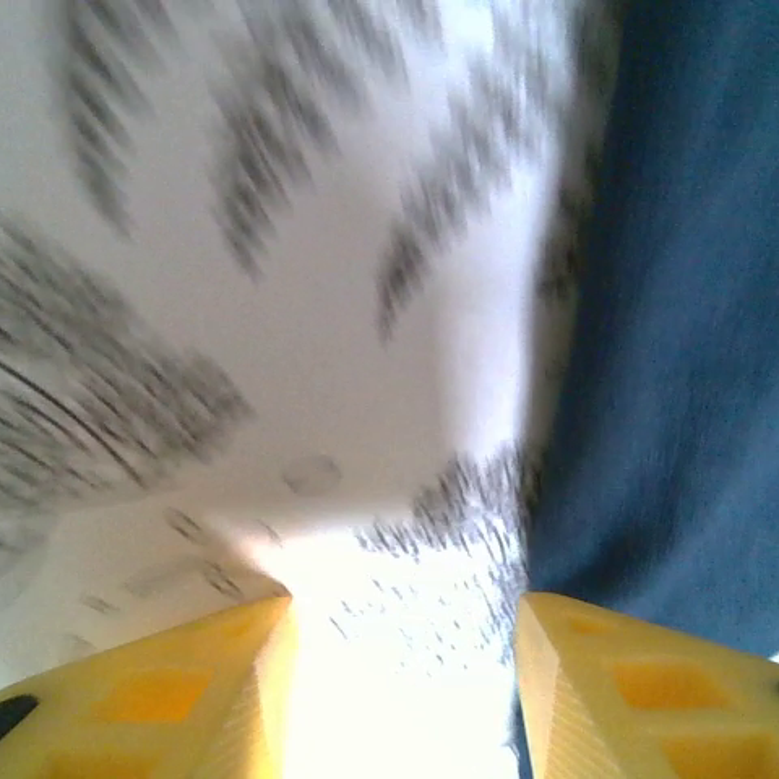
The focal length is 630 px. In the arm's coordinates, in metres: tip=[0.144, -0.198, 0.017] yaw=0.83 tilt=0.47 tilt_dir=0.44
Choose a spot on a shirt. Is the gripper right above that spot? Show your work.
Shirt: pixel (747, 325)
Going straight down, the gripper lands at: (386, 584)
Gap right in the image ~ 0.054 m
Gap up in the image ~ 0.037 m
Image right, in the arm's axes = (cos(yaw), sin(yaw)) = (cos(0.83), sin(0.83)) = (0.675, 0.738)
Image up, in the arm's axes = (-sin(yaw), cos(yaw)) = (-0.738, 0.675)
Move = gap right * image right + gap up * image up = 0.054 * (0.675, 0.738) + 0.037 * (-0.738, 0.675) = (0.009, 0.065) m
New position = tip + move = (0.144, -0.198) + (0.009, 0.065) = (0.153, -0.133) m
Length of the move = sqrt(0.009**2 + 0.065**2) = 0.066 m
Lined up (within 0.02 m)? 0.066 >= 0.02, so no
